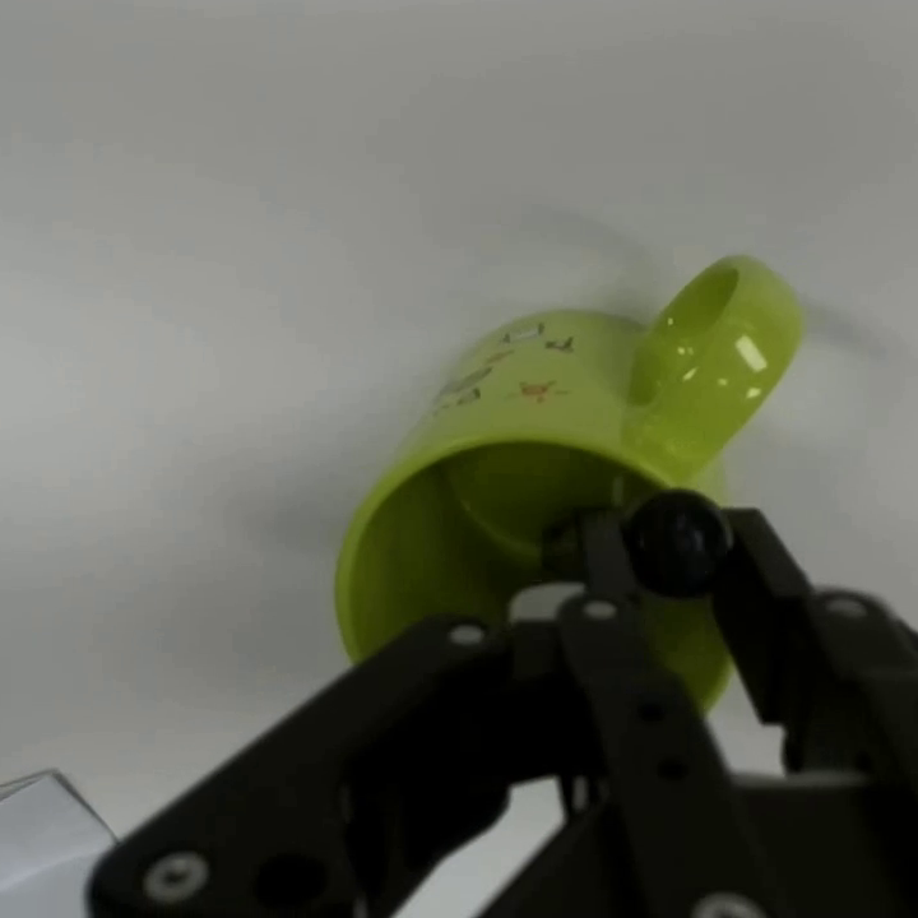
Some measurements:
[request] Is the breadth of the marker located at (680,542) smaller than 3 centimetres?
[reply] Yep.
